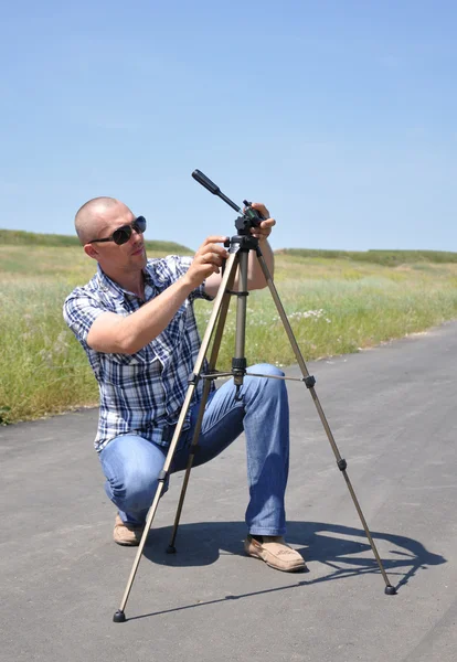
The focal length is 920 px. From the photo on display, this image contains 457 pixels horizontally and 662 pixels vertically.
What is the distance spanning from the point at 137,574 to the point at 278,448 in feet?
2.47

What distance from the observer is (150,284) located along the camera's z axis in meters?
3.88

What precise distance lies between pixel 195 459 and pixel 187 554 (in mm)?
403

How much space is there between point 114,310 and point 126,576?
106cm

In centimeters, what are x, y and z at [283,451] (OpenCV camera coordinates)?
(22, 49, 373)

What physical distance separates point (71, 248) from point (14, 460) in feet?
229

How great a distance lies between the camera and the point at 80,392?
7.77m

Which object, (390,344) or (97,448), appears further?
(390,344)

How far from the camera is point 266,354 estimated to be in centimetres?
1096

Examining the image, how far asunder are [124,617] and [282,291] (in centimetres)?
1905

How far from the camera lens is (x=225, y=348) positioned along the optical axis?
10.6 meters

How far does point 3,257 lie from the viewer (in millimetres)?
60719

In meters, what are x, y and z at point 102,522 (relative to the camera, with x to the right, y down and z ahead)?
(-0.60, 0.90, 4.33)

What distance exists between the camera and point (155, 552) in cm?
391

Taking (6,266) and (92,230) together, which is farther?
(6,266)

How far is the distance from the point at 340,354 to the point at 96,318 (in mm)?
8912

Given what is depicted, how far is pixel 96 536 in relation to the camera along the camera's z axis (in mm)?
4105

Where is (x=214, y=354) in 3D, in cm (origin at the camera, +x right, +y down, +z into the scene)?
(-6, 10, 370)

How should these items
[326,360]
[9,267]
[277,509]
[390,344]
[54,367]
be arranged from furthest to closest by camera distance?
[9,267] > [390,344] > [326,360] > [54,367] > [277,509]

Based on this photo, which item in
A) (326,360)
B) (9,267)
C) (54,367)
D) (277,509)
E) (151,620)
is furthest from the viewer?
(9,267)

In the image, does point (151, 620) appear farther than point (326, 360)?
No

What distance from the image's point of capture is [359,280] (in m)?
34.8

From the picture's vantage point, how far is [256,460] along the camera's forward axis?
371 cm
